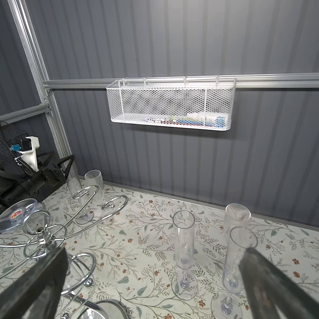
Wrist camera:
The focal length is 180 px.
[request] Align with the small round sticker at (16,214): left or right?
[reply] Left.
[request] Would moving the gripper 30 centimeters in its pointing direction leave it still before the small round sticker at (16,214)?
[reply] No.
